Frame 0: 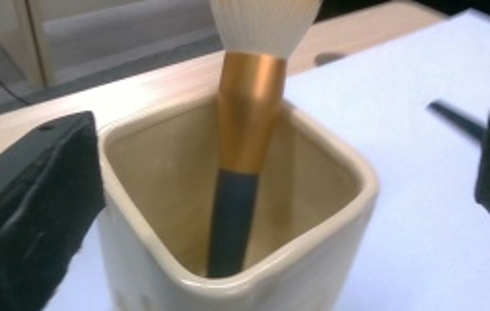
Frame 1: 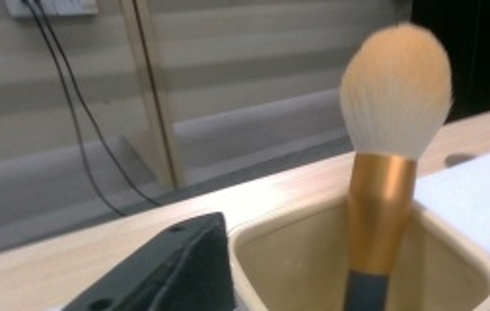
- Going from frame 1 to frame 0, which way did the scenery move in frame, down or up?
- up
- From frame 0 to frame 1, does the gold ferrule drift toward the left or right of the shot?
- right
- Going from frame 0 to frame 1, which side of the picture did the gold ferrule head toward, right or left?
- right
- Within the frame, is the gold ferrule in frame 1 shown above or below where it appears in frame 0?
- below
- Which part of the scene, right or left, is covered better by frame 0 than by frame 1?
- right
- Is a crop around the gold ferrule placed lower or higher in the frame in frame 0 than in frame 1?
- higher
